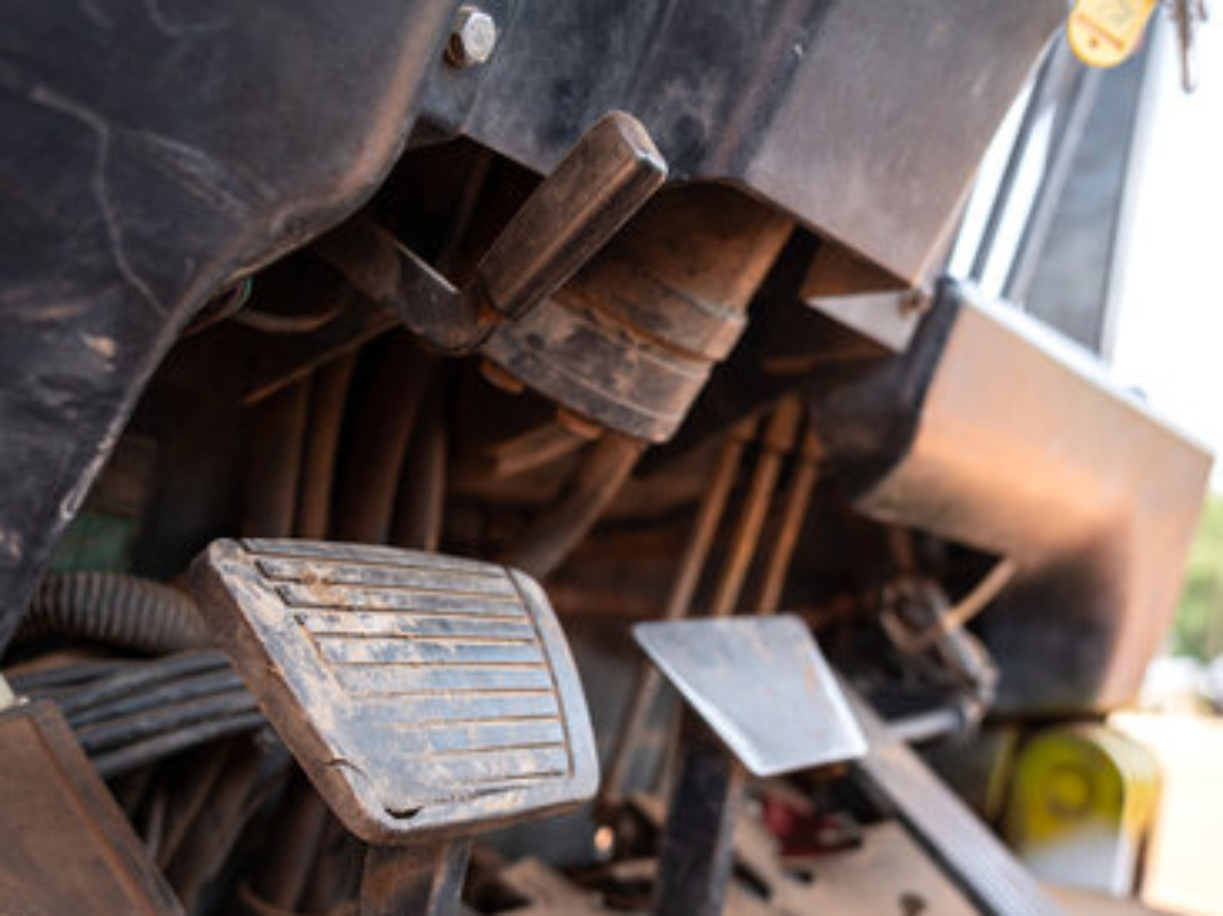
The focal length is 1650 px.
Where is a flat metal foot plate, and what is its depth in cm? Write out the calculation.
Location: (405, 683)
Edges: (195, 566), (593, 787)
Apparent size = √((593 - 195)² + (787 - 566)²) = 455 px
True size ≈ 13.1 cm
Depth = focal length · true size / apparent size = 1650 · 13.1 / 455 = 47.5 cm
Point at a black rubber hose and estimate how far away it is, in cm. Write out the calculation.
Location: (115, 613)
Edges: (31, 603), (205, 623)
Apparent size = √((205 - 31)² + (623 - 603)²) = 175 px
True size ≈ 6.6 cm
Depth = focal length · true size / apparent size = 1650 · 6.6 / 175 = 62.2 cm
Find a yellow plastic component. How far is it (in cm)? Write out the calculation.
Location: (1080, 787)
Edges: (1004, 807), (1157, 770)
Apparent size = √((1157 - 1004)² + (807 - 770)²) = 157 px
True size ≈ 11.5 cm
Depth = focal length · true size / apparent size = 1650 · 11.5 / 157 = 120.9 cm
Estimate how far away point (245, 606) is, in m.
0.449
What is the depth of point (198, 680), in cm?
61.7
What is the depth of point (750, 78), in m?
0.516
